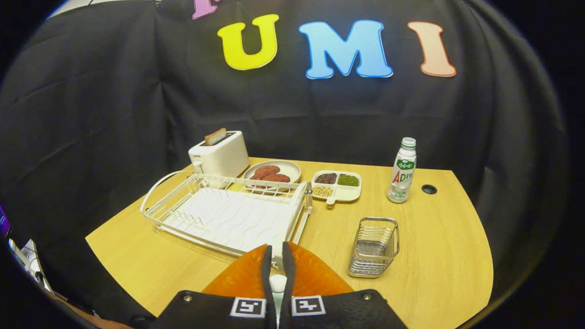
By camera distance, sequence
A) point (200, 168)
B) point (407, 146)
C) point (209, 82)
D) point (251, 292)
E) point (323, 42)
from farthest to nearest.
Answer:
point (209, 82), point (323, 42), point (200, 168), point (407, 146), point (251, 292)

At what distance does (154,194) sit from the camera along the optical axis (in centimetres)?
66.1

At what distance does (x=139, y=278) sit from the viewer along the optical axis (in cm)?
27.5

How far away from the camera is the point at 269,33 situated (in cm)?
69.8

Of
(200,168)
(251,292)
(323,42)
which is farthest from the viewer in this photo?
(323,42)

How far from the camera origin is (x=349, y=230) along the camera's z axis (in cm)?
43.3

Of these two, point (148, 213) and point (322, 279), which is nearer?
point (322, 279)

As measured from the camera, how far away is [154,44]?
0.697 metres

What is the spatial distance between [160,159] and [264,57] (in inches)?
32.97

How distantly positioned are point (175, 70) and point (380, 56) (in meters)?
0.997

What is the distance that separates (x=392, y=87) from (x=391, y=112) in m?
0.117

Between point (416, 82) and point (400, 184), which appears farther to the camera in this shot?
point (416, 82)

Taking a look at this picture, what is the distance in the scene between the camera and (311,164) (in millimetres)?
812

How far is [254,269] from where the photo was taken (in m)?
0.099

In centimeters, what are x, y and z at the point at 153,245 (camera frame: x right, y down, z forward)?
(-36.6, 24.8, 39.4)

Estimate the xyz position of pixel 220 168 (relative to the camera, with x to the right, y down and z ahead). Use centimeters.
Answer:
(-24.1, 1.6, 63.6)

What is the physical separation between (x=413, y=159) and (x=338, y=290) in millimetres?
470

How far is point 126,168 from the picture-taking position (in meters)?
0.752

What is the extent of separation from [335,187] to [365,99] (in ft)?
1.450

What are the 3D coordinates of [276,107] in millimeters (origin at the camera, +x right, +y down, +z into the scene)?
(-68, -295, 860)

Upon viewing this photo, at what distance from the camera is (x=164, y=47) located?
2.373ft

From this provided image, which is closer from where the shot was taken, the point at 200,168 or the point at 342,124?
the point at 200,168

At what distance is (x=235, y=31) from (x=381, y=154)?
939 mm
